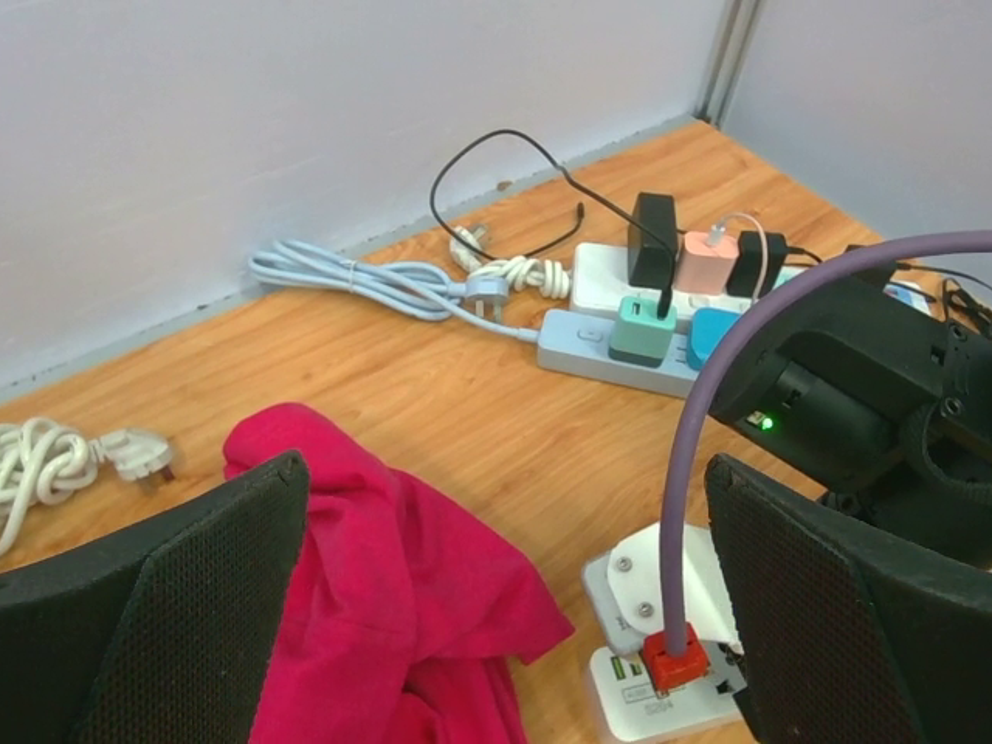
(1) Report the vector from the camera to the teal adapter as three numbers in centimeters, with axes x forward, y left, z up.
Solution: 47.3, -9.7, 3.5
